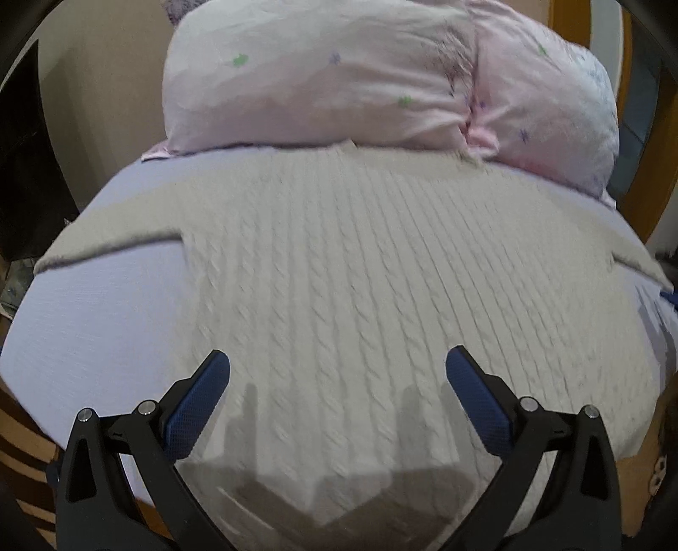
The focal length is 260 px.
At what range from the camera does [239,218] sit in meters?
0.223

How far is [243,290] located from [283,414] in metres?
0.088

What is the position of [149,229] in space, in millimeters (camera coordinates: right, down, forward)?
(-196, -46, 219)

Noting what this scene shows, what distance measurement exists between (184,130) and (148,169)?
3.86 inches

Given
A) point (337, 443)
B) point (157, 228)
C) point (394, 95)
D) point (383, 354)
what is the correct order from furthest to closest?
point (394, 95) > point (157, 228) > point (383, 354) > point (337, 443)

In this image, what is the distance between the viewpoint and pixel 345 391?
0.455 ft

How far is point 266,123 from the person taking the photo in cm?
30.6

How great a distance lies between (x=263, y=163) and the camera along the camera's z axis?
11.69 inches

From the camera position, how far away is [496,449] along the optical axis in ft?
0.192

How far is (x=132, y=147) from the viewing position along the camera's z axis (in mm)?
488

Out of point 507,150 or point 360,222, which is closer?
point 360,222

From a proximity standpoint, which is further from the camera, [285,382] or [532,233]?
[532,233]

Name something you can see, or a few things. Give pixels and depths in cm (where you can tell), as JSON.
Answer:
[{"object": "cream cable-knit sweater", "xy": [339, 263]}, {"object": "striped rug", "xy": [26, 458]}, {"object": "pale lilac bed sheet", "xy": [102, 305]}, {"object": "large pink pillow", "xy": [339, 72], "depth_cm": 26.6}]

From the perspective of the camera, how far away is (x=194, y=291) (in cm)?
17.1

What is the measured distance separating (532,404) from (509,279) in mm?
169

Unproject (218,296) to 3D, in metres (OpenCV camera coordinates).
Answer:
(-0.083, 0.017, 0.169)

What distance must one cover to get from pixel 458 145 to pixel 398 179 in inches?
5.73

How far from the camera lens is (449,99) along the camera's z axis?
29.6 centimetres
